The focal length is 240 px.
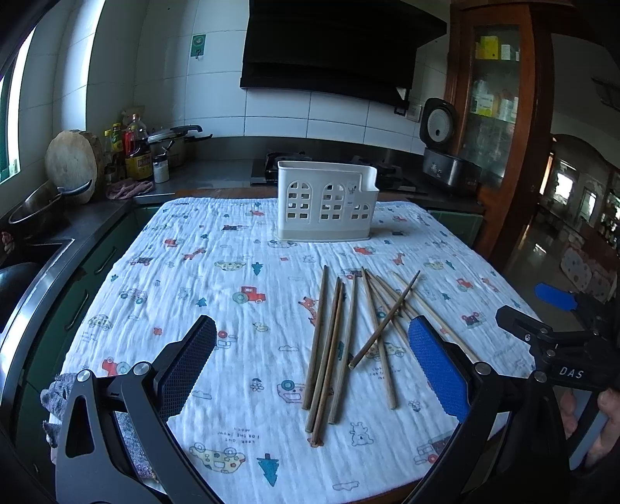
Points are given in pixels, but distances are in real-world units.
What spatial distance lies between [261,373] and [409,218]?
570 mm

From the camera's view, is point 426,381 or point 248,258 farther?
point 248,258

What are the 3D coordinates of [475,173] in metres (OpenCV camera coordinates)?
(0.827, -0.389, 0.962)

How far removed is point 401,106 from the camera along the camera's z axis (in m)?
1.087

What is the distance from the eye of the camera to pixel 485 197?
0.989 m

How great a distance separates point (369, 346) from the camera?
0.254 meters

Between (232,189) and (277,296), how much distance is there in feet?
1.648

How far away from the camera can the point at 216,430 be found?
0.159m

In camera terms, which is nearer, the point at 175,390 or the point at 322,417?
the point at 175,390

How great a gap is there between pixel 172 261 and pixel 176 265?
0.054 feet

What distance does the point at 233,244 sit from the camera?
428 millimetres

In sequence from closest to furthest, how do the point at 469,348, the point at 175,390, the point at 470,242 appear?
the point at 175,390 → the point at 469,348 → the point at 470,242

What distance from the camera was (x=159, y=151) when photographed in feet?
2.730

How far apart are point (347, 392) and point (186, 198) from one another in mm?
619

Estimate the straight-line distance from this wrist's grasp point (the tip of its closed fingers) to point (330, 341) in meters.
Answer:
0.153

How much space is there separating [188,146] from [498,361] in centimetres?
139.9

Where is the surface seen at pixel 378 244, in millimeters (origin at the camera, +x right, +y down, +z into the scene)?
(135, -12, 477)

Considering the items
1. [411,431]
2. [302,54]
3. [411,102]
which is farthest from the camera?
[411,102]

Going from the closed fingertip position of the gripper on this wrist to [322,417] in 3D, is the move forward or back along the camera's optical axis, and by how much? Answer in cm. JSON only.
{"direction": "forward", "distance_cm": 5.4}

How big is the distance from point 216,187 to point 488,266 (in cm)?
82.3

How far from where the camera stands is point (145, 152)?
2.379ft

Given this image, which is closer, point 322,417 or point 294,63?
point 322,417

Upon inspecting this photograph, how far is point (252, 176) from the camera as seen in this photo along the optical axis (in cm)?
84.8

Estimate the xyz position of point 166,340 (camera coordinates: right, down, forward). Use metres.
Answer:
(-0.176, 0.108, 0.234)

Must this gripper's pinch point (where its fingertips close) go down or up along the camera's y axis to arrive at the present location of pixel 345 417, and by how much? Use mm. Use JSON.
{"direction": "down", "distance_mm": 125}

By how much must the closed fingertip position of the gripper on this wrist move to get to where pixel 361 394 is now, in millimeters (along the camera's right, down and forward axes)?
(50, 113, 79)

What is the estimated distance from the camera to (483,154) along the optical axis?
3.321 feet
